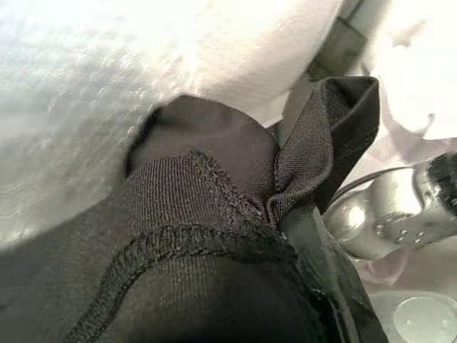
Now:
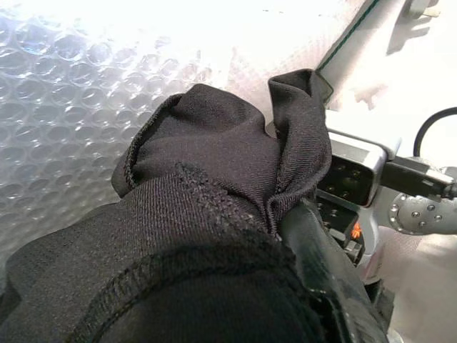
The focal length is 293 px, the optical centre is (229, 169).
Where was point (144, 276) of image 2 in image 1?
on the gripper
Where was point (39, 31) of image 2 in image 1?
out of view
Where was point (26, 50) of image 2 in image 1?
out of view
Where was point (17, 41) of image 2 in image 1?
out of view
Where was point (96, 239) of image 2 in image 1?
on the gripper
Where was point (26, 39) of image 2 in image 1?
out of view
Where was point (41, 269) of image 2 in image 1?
on the gripper
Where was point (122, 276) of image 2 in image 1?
on the gripper
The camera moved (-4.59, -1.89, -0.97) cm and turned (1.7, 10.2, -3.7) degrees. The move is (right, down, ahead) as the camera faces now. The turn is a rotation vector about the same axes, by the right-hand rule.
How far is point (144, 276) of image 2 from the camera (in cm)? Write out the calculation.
Same point in image 1: it moves with the camera, so can't triangulate
Depth ≈ 6.0 cm
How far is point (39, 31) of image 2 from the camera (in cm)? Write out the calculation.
Same point in image 1: out of view, so can't triangulate
Depth ≈ 9.6 cm
